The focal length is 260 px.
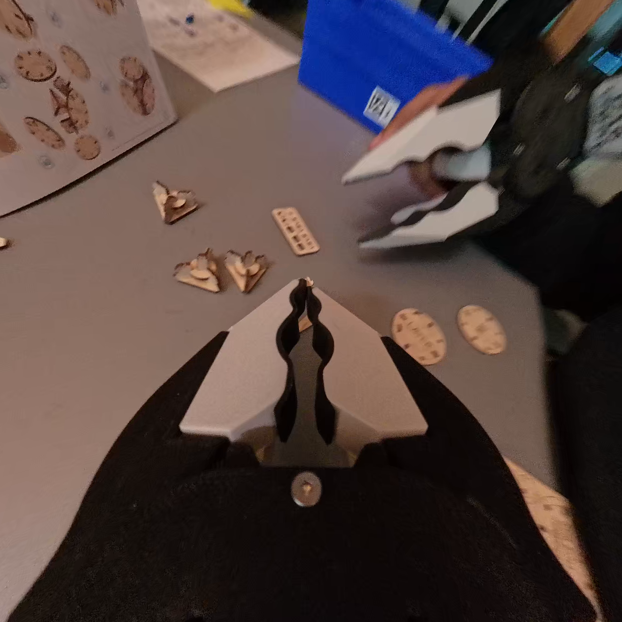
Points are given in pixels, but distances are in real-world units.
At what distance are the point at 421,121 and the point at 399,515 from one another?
0.626 feet

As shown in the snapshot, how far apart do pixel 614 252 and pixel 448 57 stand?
0.410 metres

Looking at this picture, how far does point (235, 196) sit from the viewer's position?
9.33 inches

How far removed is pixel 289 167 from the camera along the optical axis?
28.5 cm

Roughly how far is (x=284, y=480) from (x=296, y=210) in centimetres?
24.3

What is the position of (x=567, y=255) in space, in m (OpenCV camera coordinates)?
(0.284, -0.062, 0.289)

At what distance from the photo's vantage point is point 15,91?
14.8 centimetres

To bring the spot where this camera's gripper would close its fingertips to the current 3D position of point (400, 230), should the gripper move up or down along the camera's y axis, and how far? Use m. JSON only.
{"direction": "up", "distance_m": 0.041}

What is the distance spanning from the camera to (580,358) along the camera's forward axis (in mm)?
239

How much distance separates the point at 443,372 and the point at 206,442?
0.690 ft

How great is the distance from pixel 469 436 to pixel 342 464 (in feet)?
0.376

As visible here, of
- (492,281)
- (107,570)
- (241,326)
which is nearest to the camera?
(107,570)

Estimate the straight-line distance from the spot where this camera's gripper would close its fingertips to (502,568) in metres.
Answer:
0.128

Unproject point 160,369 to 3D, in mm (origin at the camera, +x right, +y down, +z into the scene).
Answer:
(-86, 34, 150)

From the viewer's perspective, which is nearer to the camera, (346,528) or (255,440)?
(346,528)

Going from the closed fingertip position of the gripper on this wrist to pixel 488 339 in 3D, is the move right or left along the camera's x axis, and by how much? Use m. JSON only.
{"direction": "right", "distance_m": 0.173}

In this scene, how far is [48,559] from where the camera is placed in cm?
10.3

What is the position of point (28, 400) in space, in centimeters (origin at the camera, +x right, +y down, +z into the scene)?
(-13.4, 4.3, 12.4)

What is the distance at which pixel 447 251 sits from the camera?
0.309 m

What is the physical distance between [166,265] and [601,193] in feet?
12.479

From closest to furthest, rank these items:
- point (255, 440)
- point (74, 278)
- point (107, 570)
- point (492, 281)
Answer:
point (107, 570), point (255, 440), point (74, 278), point (492, 281)

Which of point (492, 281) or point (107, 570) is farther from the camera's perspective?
point (492, 281)

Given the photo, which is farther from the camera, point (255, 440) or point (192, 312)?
point (192, 312)

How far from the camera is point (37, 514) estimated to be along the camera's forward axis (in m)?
0.108

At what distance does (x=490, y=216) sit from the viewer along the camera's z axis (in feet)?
0.621

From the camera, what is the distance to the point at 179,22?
356mm

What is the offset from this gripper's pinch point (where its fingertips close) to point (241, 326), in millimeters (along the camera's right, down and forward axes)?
(-26, 20, -53)
